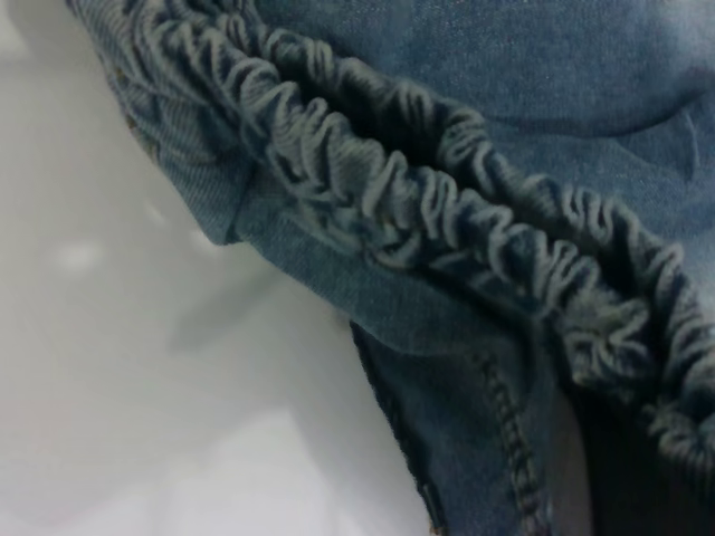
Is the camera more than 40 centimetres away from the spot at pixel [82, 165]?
No
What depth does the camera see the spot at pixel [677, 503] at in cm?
9.1 centimetres
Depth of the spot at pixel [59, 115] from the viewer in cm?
18.8 centimetres
